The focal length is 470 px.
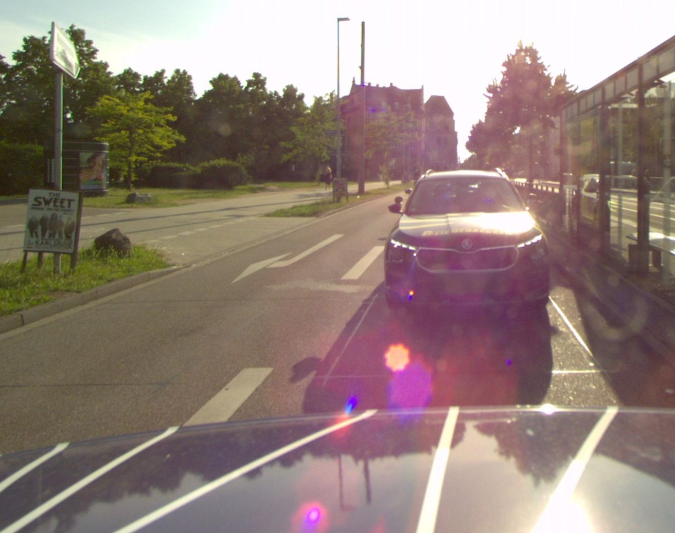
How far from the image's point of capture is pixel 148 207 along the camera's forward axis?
792 inches

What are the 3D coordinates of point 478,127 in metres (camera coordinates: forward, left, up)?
(31.79, -10.26, 9.94)

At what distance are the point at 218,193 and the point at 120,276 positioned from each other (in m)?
22.8

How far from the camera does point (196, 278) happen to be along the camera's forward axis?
8615 mm

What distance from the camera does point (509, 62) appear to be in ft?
49.0

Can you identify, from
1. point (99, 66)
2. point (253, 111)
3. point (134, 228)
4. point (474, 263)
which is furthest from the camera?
point (253, 111)

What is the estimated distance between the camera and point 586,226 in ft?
22.2

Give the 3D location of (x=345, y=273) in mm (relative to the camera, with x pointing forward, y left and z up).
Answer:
(8188, -234, -92)

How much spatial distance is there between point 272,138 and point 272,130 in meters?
0.99

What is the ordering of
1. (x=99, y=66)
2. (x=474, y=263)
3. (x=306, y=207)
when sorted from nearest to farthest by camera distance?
(x=474, y=263), (x=306, y=207), (x=99, y=66)

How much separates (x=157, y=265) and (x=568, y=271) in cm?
700

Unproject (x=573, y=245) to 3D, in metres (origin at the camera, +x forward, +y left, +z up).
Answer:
(7.52, -4.10, 0.29)

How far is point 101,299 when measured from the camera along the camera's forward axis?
7194 mm

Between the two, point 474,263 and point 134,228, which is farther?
point 134,228

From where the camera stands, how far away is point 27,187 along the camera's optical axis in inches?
1105

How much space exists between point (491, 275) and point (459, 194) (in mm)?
1776

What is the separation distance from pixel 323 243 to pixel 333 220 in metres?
5.05

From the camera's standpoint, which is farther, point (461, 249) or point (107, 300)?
point (107, 300)

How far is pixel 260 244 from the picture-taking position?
11971 mm

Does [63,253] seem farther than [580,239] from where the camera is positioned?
Yes

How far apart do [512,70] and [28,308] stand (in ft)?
47.5

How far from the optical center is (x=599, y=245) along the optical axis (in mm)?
6161

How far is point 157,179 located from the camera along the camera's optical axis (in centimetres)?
4098
